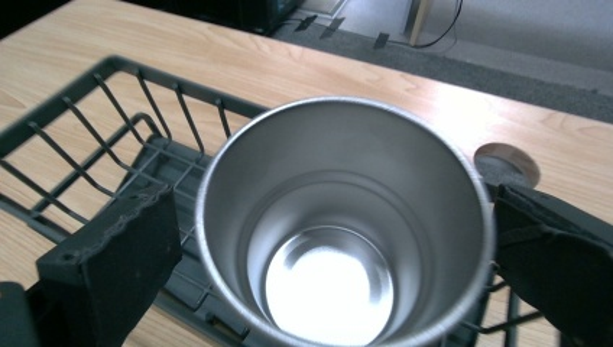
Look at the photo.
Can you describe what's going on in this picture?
A metal cup with nothing in it is seen from above, between two dark gripper fingers. Behind and beneath it is a dark wire rack on a light wood-look table with a round hole in it. Beyond the table edge there is a grey floor with some cables and strips of dark tape.
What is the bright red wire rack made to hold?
The rack is dark grey or black, not red, and its purpose isn't clear.
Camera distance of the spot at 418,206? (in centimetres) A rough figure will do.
Approximately 11 centimeters.
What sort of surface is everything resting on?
A light wood-grain tabletop.
